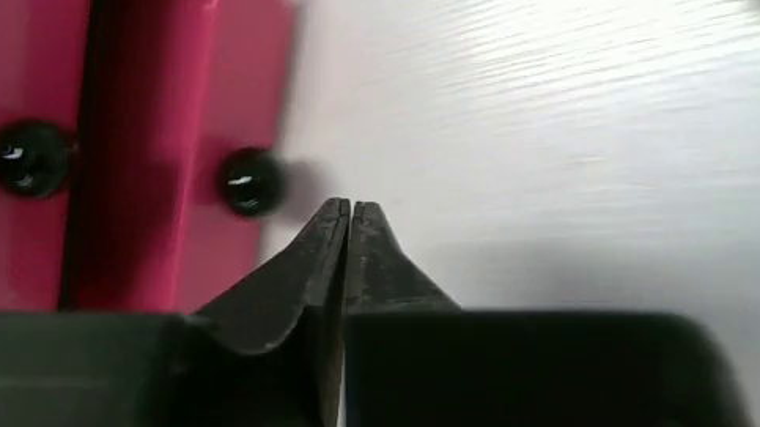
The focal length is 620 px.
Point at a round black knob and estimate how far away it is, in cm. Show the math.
Location: (250, 178)
Edge pixels: (250, 148), (250, 216)
Size in pixels = 216 - 148 = 68 px
Real size ≈ 2.8 cm
Distance = focal length · real size / size in pixels = 620 · 2.8 / 68 = 25.5 cm
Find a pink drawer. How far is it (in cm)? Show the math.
Location: (216, 107)
Edge pixels: (87, 123), (268, 146)
Size in pixels = √((268 - 87)² + (146 - 123)²) = 182 px
Real size ≈ 7.9 cm
Distance = focal length · real size / size in pixels = 620 · 7.9 / 182 = 26.9 cm
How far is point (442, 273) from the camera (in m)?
0.26
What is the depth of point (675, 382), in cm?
3.1
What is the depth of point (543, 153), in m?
0.24
